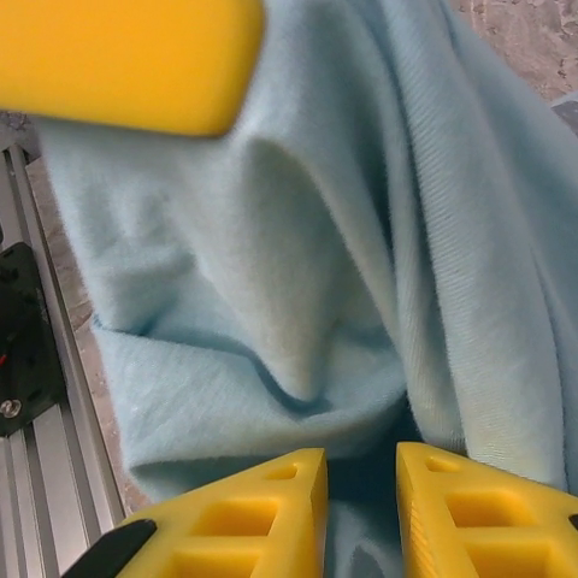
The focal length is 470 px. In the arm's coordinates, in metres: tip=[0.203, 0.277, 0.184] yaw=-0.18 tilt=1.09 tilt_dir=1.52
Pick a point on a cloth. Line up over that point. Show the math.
Cloth: pixel (400, 258)
Where the gripper would land: (364, 471)
Error right in the picture ≈ 0.016 m
Error up in the picture ≈ 0.022 m
Picture right, in the arm's axes = (cos(yaw), sin(yaw)) = (cos(-0.18), sin(-0.18)) = (0.984, -0.179)
Picture up, in the arm's axes = (-sin(yaw), cos(yaw)) = (0.179, 0.984)
Move = error right × picture right + error up × picture up = 0.016 × (0.984, -0.179) + 0.022 × (0.179, 0.984) = (0.020, 0.019) m
Goal = tip + move = (0.203, 0.277) + (0.020, 0.019) = (0.223, 0.296) m
Distance to move = √(0.020² + 0.019²) = 0.028 m
Lined up before the move (within 0.02 m)? 0.028 ≥ 0.02, so no
